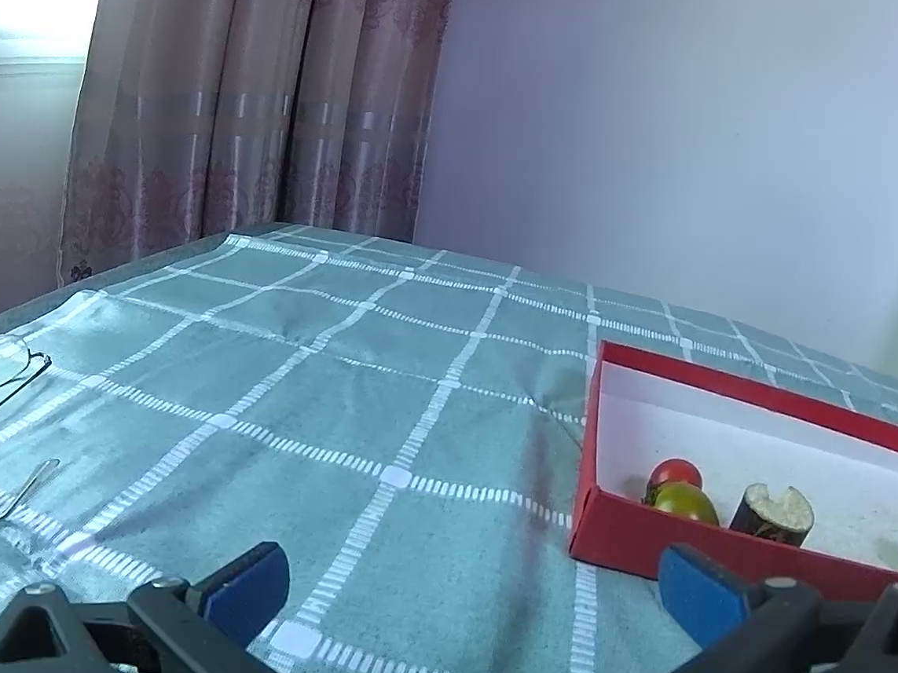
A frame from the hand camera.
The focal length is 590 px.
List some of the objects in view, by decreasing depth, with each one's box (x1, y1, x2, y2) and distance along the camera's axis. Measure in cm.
red tomato: [645, 458, 702, 504]; 26.3 cm
green tomato: [653, 481, 719, 525]; 22.5 cm

